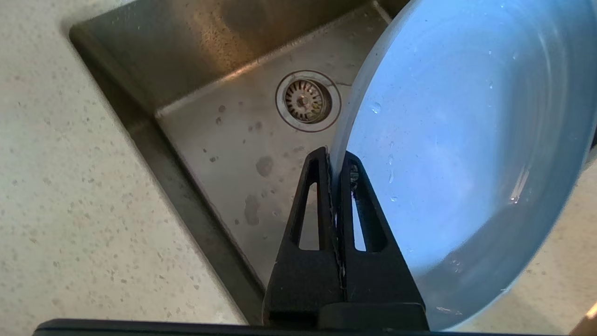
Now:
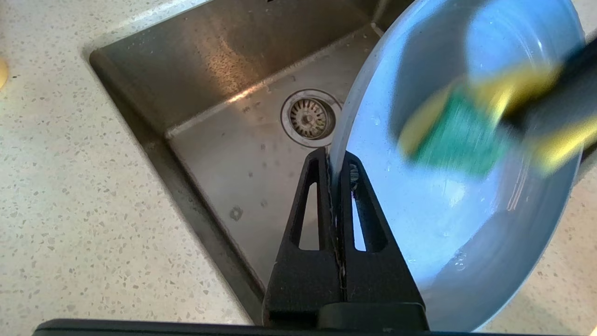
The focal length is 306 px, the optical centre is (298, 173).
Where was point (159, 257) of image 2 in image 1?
[147, 251]
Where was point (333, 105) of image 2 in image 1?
[329, 87]
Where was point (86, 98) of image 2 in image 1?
[67, 80]
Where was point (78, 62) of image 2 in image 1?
[57, 37]
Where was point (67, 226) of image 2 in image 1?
[49, 218]
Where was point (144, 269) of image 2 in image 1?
[132, 263]
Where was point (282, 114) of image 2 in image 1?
[277, 95]
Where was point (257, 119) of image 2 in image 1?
[251, 99]
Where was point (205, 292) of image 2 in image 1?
[196, 287]
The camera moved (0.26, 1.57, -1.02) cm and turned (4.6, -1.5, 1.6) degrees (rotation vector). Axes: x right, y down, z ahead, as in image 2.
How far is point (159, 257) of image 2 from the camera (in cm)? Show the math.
In image 1: (147, 251)
Lens distortion: small
Without the rotation = (147, 251) rotated by (-4.6, 1.5, -1.6) degrees = (156, 281)
Shift in y = 281 - 257 = 24 px
Pixels from centre = 281 - 173 = 108 px
Depth = (focal length · move down - pixels from centre · move ahead) / shift = (306 · 1.57 - 108 · (-1.02)) / 24 = (480.42 - (-110.16)) / 24 = 590.58 / 24 = 24.6 cm
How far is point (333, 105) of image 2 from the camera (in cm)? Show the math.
In image 1: (329, 87)
Lens distortion: small
Without the rotation = (329, 87) rotated by (-4.6, 1.5, -1.6) degrees = (334, 112)
Shift in y = 112 - 105 = 7 px, too small to triangulate
Depth by eye ≈ 57.3 cm
